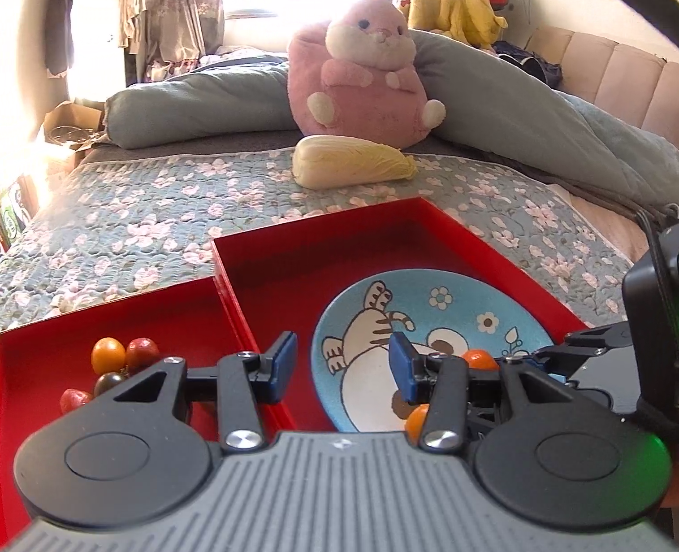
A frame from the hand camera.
Answer this for the image: the pink plush toy seen at (361, 78) closer to the camera than point (82, 321)?
Answer:
no
Nearer to camera: the floral quilt seen at (163, 213), or the napa cabbage seen at (352, 168)? Tell me briefly.
Answer:
The floral quilt, I think.
Let me know the depth of the held tangerine seen at (480, 359). Give it in metres. Tell me briefly.
Answer:
The depth is 0.219m.
Give me the depth of point (464, 455). Give it in metres. Tell me briefly.
Answer:
Depth: 0.057m.
I want to know how far point (168, 82) is from the camera. Give it in metres. Tell me briefly.
Answer:
Its depth is about 0.598m.
From where this photo was taken, how far away is point (149, 392) in metres? Tell me briefly.
Answer:
Around 0.082m.
How far is point (421, 325) from where the picture was taken in metres? Tell me briefly.
Answer:
0.290m from the camera.
